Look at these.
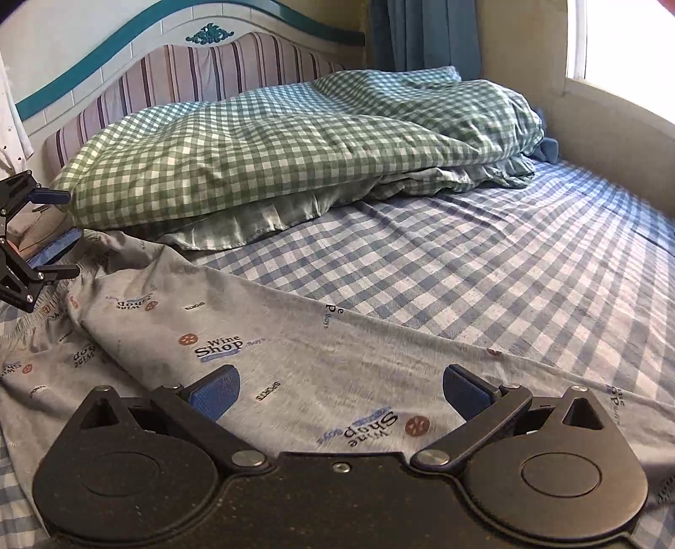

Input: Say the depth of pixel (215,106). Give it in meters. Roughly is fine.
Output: Maybe 0.52 m.
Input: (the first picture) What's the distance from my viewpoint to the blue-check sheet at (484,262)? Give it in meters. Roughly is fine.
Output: About 0.35 m.
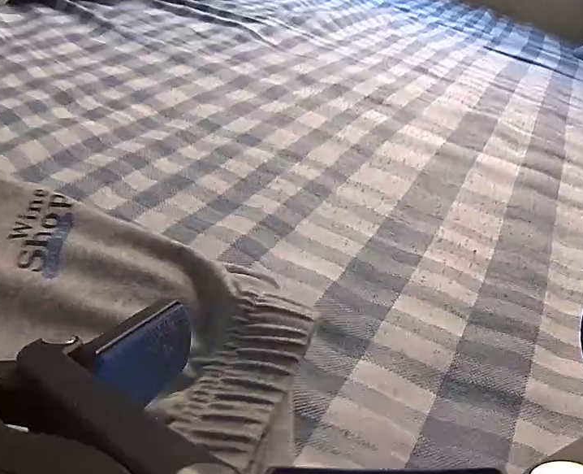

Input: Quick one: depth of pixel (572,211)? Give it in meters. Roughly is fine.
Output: Somewhere near 0.38 m.
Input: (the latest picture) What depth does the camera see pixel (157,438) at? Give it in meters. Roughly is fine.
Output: Its depth is about 0.07 m.
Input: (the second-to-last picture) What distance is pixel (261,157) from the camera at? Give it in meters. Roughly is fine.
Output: Maybe 0.38 m.
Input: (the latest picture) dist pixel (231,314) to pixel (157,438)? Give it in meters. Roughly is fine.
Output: They're about 0.11 m apart.
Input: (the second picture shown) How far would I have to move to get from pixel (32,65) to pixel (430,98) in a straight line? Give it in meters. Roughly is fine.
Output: Just about 0.34 m.
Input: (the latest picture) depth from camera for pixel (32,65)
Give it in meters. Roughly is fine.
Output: Depth: 0.40 m.
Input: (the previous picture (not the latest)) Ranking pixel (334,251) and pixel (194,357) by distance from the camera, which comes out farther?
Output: My answer is pixel (334,251).
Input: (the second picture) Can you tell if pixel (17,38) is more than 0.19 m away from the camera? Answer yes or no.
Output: yes
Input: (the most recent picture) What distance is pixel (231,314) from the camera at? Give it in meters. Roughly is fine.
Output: Roughly 0.18 m.
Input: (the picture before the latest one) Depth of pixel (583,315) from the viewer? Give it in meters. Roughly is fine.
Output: Close to 0.27 m.
